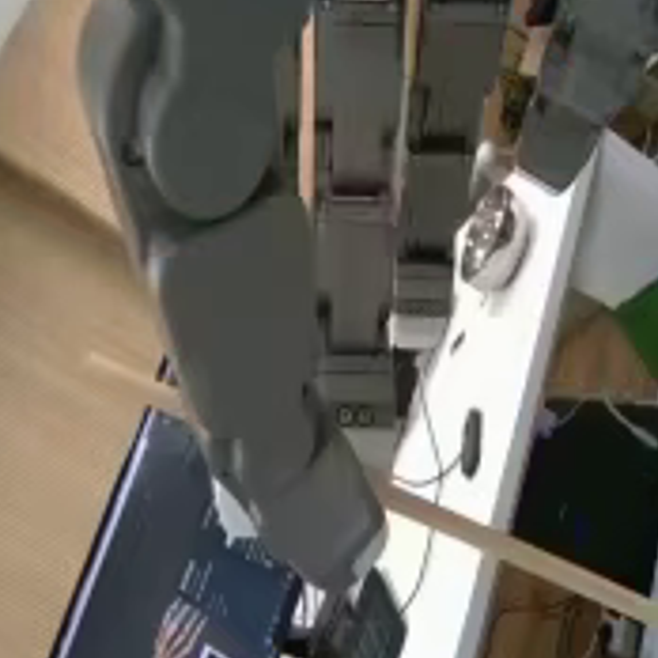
Who's closer to the camera, the spot at pixel (538, 599) or the spot at pixel (88, 168)?
Answer: spot at pixel (538, 599)
Given the spot at pixel (622, 523) and the spot at pixel (561, 289), return the one closer to the camera.
Answer: spot at pixel (561, 289)
Distance of the spot at pixel (107, 308) from the lens in meters? Just the number.
Answer: 2.43
Is distance camera to the spot at pixel (444, 565) smaller than 0.4 metres? Reply YES or NO.
Answer: NO
